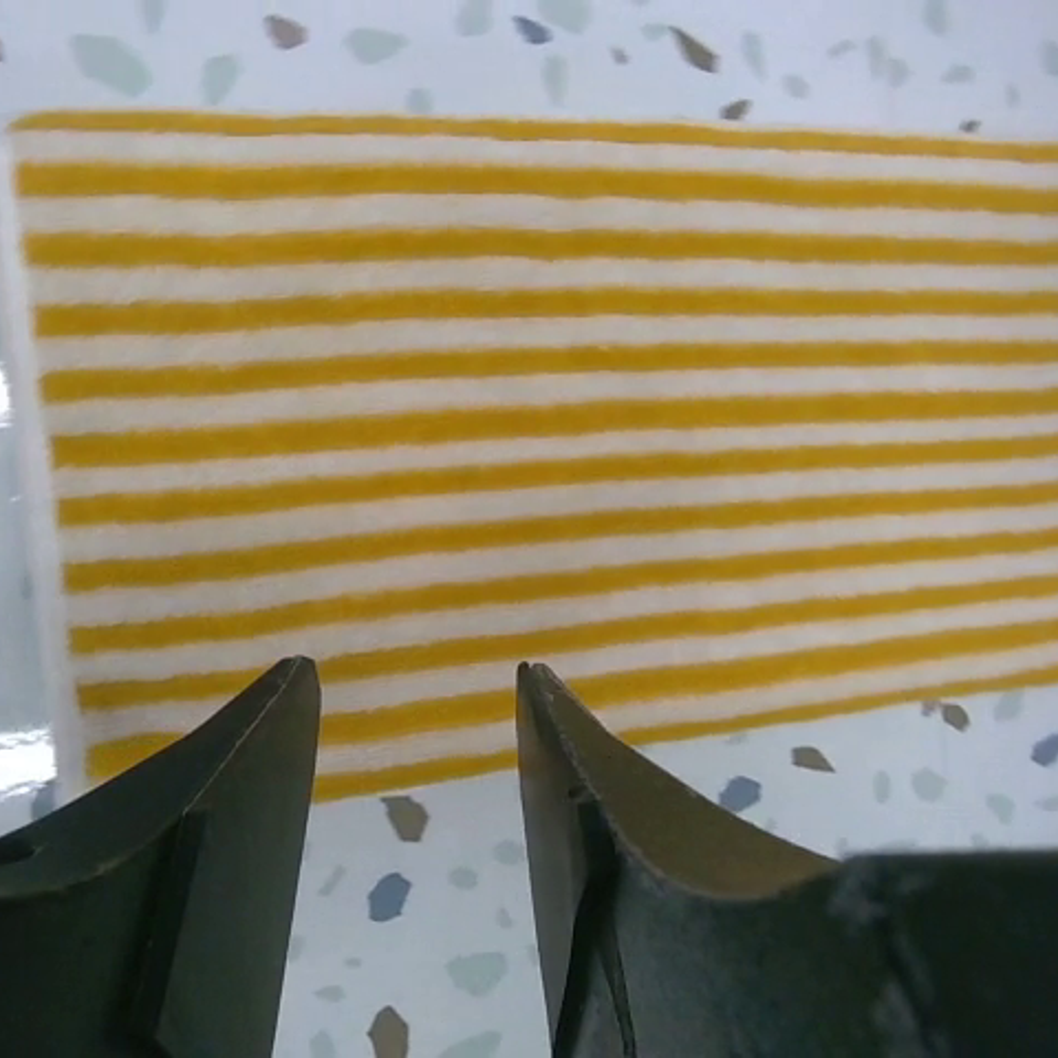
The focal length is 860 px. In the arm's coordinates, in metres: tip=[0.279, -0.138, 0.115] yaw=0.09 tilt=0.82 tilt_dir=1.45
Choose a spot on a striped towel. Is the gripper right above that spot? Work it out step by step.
Striped towel: at (728, 424)
Spot straight below the gripper: (346, 603)
Error right in the picture: about 0.124 m
Error up in the picture: about 0.056 m
Picture right, in the arm's axes = (cos(yaw), sin(yaw)) = (cos(0.09), sin(0.09)) = (0.996, 0.090)
Picture up, in the arm's axes = (-sin(yaw), cos(yaw)) = (-0.090, 0.996)
Move = error right * picture right + error up * picture up = 0.124 * (0.996, 0.090) + 0.056 * (-0.090, 0.996) = (0.118, 0.067) m
Target = tip + move = (0.279, -0.138) + (0.118, 0.067) = (0.397, -0.071) m
Length of the move = sqrt(0.118^2 + 0.067^2) = 0.136 m
Lined up (within 0.02 m)? 0.136 >= 0.02, so no
